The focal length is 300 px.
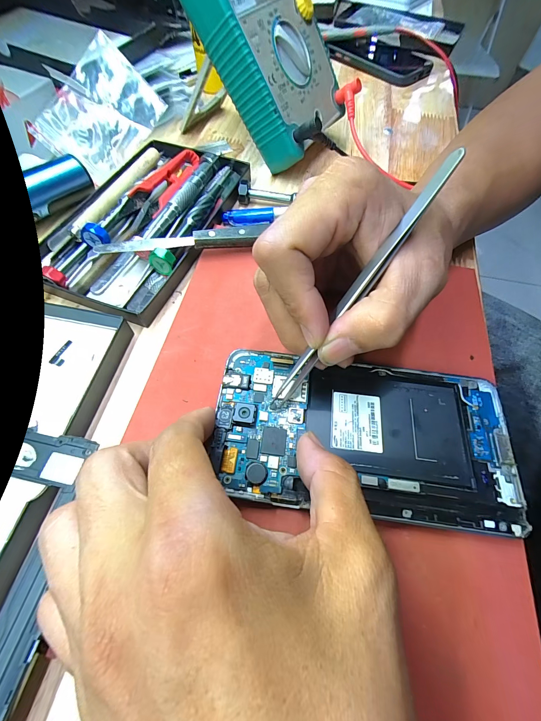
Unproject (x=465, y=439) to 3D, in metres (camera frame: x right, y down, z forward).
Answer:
(0.100, 0.040, 0.154)

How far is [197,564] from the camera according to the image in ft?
0.21

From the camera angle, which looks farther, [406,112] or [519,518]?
[406,112]

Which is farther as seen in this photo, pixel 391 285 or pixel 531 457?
pixel 531 457

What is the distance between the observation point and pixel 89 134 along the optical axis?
0.800ft

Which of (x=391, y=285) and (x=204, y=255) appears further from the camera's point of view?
(x=204, y=255)

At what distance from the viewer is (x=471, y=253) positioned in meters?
0.23

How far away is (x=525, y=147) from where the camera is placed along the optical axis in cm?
20.1

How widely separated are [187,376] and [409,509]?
0.13 meters

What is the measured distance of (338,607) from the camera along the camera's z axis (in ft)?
0.25

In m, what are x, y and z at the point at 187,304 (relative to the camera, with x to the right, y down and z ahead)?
(-0.054, -0.036, 0.194)

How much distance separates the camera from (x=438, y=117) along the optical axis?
13.37 inches

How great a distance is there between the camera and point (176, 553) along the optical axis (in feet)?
0.22

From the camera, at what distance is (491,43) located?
50.48 inches

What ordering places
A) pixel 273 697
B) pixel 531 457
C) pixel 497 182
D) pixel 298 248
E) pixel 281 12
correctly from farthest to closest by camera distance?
pixel 531 457, pixel 281 12, pixel 497 182, pixel 298 248, pixel 273 697

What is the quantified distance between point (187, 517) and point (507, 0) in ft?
6.67

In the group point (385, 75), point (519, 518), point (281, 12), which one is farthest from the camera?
point (385, 75)

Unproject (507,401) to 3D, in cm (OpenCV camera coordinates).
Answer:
(23.2, 4.1, 29.5)

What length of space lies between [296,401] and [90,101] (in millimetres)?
292

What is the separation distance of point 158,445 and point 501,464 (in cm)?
15.8

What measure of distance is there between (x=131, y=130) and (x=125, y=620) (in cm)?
32.5

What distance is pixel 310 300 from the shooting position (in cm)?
12.1

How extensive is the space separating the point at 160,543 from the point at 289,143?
279 mm
